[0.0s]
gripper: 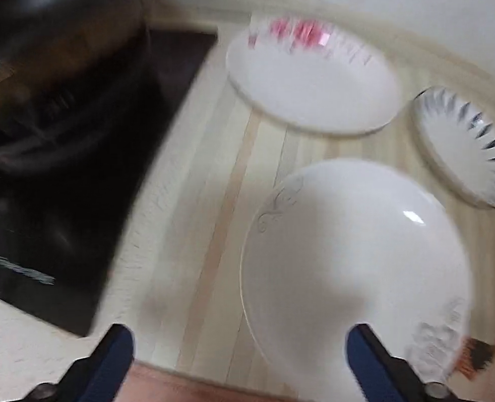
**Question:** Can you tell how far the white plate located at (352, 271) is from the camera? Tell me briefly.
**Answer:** About 252 mm.

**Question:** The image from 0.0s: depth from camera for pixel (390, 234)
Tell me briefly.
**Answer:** Somewhere near 271 mm.

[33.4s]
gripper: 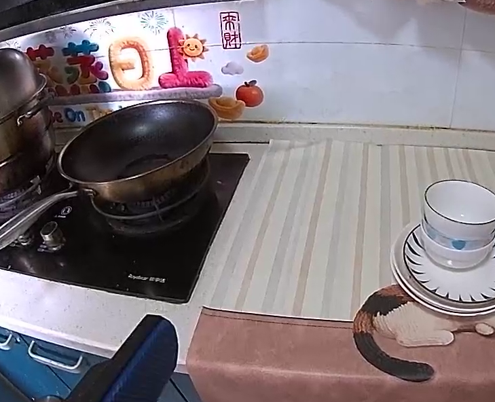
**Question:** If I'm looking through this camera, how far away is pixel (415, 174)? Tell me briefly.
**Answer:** 763 mm from the camera.

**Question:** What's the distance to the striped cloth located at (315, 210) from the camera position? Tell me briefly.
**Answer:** 723 mm or so.

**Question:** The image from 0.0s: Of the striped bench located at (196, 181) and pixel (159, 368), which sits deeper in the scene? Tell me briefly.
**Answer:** The striped bench located at (196, 181), by depth.

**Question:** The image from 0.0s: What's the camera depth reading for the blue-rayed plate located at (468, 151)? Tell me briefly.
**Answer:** The blue-rayed plate located at (468, 151) sits about 340 mm away.

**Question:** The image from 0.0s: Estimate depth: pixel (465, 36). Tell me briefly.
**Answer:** I'd say 342 mm.

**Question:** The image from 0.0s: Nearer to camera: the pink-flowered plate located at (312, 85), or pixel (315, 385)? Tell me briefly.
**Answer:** Pixel (315, 385), I think.

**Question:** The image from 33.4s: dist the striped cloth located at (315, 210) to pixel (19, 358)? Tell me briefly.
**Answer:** They're about 687 mm apart.

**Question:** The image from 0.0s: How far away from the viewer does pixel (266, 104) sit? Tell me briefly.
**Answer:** About 330 mm.

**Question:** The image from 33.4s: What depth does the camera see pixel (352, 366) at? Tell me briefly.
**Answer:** Approximately 477 mm.

